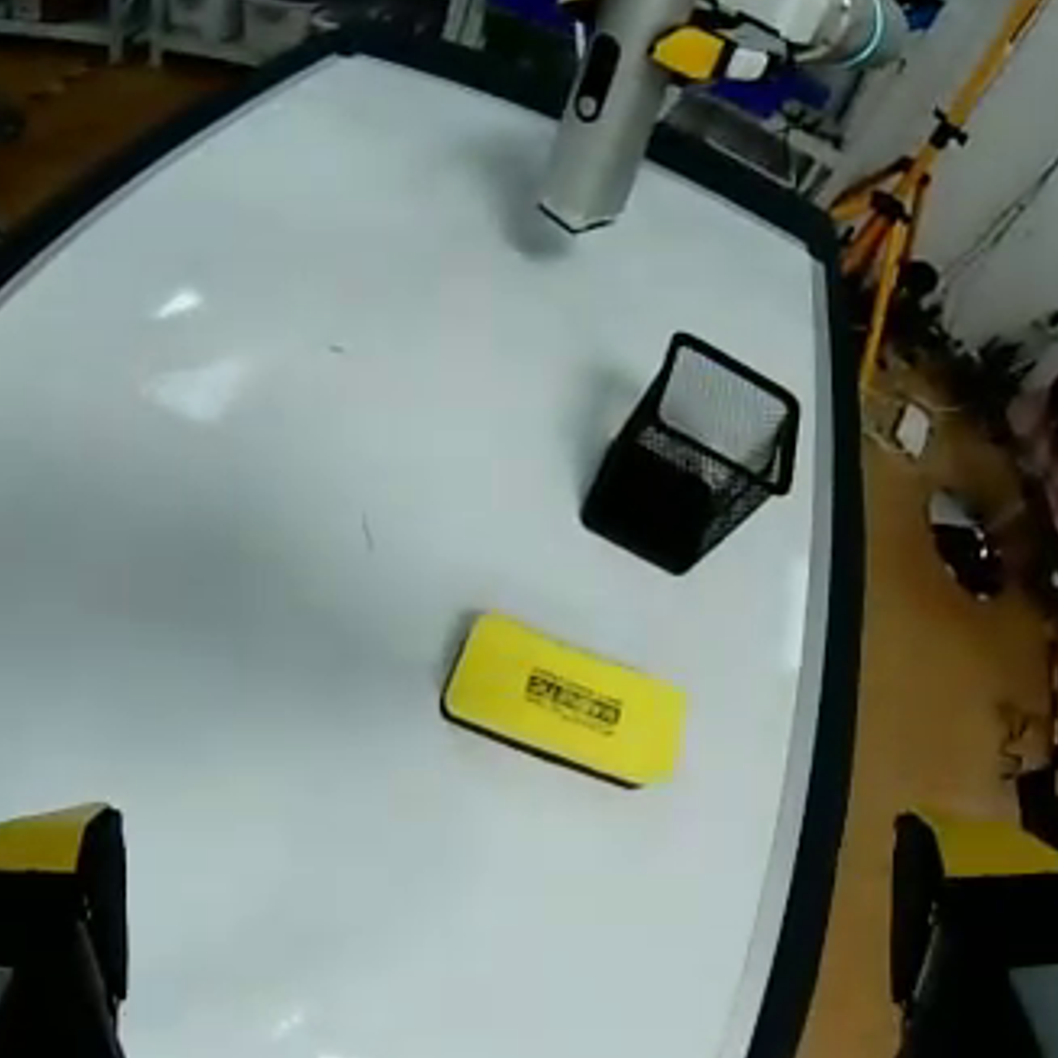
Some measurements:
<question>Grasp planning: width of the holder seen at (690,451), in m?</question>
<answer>Around 0.077 metres across.</answer>
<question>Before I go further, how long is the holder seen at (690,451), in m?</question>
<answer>close to 0.118 metres</answer>
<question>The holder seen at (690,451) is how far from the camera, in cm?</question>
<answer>30.5 centimetres or so.</answer>
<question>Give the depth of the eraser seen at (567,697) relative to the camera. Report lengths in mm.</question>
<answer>302 millimetres.</answer>
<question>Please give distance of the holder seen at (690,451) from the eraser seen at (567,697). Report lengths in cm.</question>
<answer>It comes to 12.6 centimetres.</answer>
